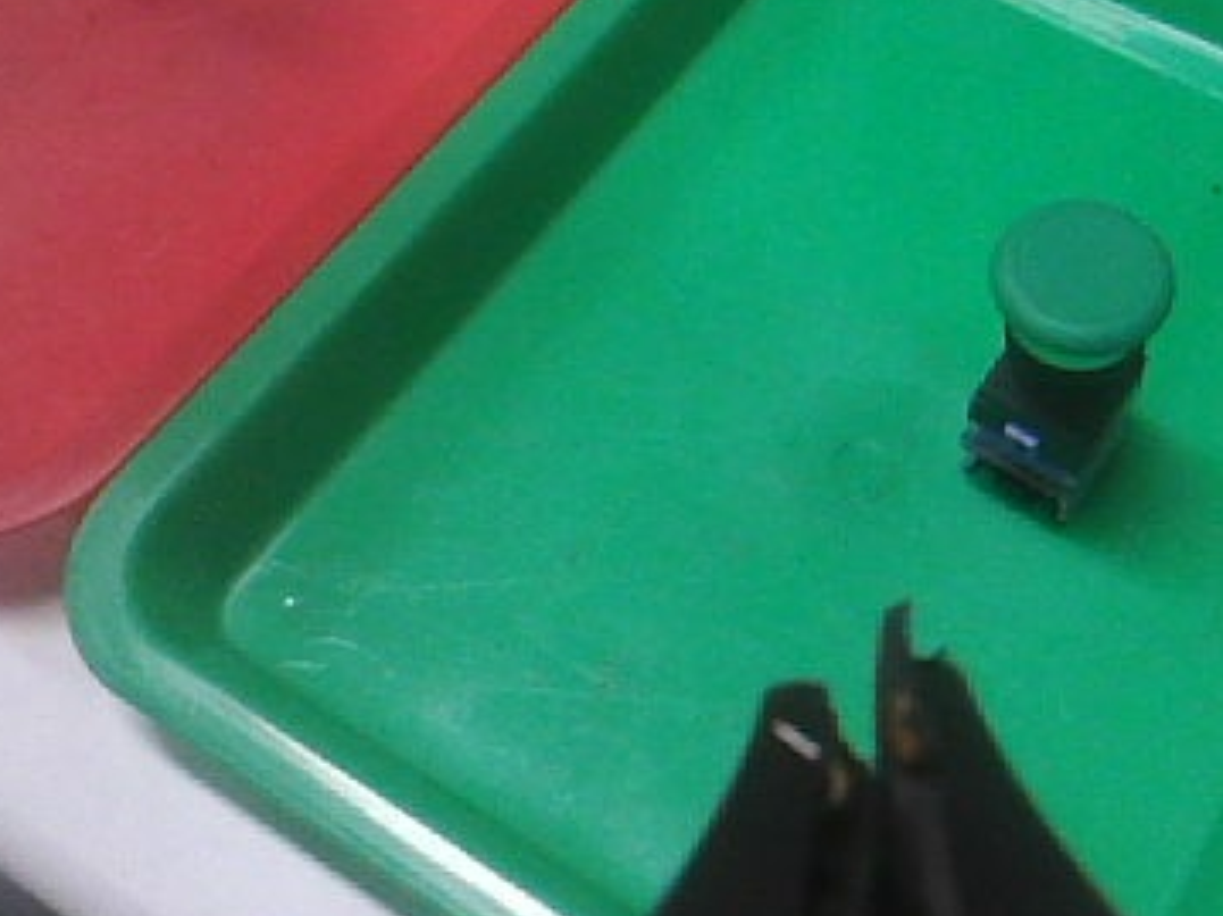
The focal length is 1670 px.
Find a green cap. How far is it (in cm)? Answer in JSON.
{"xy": [1078, 270], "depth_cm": 34.4}
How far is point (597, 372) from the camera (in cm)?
41.3
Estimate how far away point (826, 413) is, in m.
0.409
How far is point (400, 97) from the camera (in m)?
0.458
